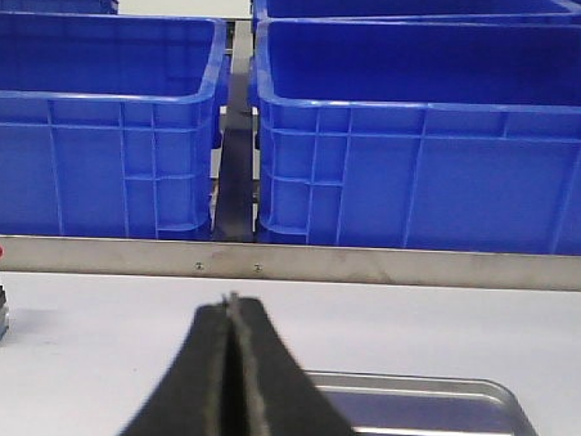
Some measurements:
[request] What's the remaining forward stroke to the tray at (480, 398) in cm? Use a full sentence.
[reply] Counting only the direction the gripper points, the tray at (480, 398) is ahead of the jaw tips by 25.7 cm.
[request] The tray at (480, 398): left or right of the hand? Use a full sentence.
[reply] Relative to the gripper, the tray at (480, 398) is on the right.
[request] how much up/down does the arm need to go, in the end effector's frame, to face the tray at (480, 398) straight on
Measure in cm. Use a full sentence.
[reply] The gripper's vertical error to the tray at (480, 398), expressed in its own frame, is 22.3 cm down.
